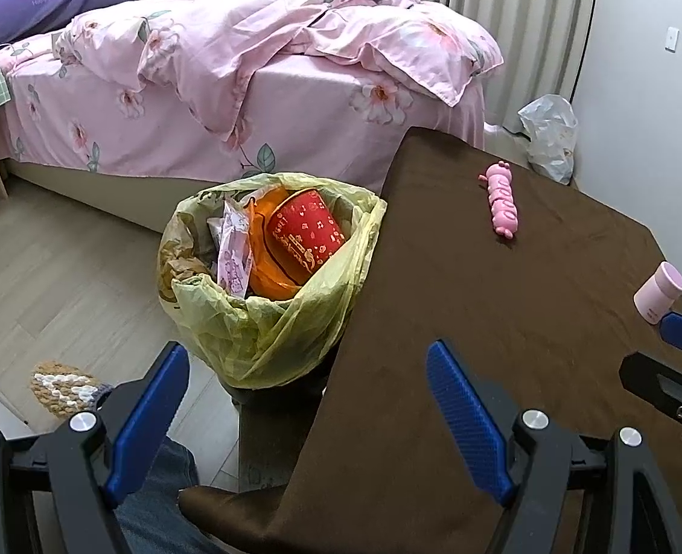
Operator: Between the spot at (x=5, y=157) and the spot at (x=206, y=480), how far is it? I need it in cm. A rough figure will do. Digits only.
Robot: 157
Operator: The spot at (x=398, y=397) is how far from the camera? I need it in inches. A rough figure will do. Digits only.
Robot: 10
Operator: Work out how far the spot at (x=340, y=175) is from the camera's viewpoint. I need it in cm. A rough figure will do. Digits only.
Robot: 69
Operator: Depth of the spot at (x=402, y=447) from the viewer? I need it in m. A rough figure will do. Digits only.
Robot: 0.22
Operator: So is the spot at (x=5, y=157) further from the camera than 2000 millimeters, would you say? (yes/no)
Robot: no
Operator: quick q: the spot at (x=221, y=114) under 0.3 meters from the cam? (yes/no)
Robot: no
